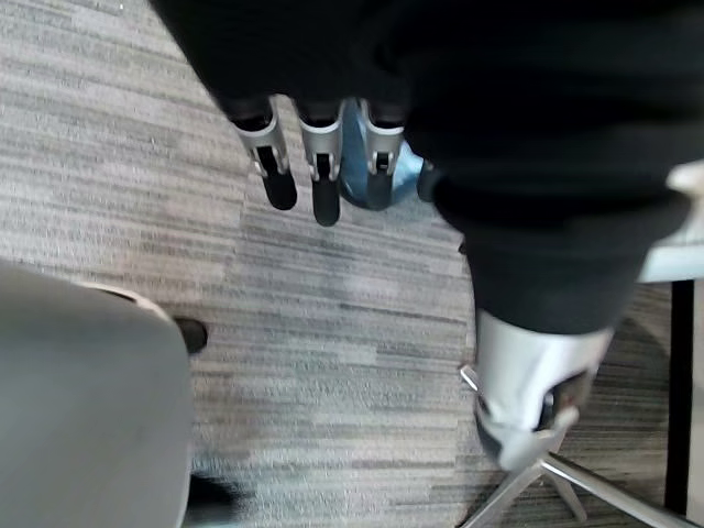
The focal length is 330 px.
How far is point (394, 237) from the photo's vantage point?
63.3cm

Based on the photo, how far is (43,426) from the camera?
14.2cm

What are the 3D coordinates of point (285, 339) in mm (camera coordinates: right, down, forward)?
(-128, 110, 551)

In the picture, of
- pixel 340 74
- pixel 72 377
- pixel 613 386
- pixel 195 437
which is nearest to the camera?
pixel 340 74

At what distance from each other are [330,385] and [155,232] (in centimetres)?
37.0

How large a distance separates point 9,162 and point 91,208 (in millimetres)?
119

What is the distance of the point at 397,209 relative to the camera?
0.641 metres

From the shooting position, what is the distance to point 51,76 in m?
0.475

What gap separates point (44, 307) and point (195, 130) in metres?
0.460

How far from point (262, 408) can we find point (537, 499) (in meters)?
0.604

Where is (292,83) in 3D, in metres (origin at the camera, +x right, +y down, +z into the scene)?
(-0.015, -0.041, 0.072)

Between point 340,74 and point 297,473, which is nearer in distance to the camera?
point 340,74

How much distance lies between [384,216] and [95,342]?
1.675 ft

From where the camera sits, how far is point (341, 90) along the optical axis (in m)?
0.069

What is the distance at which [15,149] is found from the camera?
17.90 inches

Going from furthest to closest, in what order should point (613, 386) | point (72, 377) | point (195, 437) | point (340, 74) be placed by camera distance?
point (613, 386), point (195, 437), point (72, 377), point (340, 74)

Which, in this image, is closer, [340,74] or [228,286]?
[340,74]

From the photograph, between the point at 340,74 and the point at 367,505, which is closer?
the point at 340,74

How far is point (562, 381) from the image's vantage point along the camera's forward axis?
2.72 inches

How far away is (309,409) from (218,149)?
45.6 centimetres

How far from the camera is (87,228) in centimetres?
47.5

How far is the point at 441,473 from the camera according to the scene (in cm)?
62.7

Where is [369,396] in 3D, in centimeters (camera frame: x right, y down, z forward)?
(1.2, 22.1, 59.3)
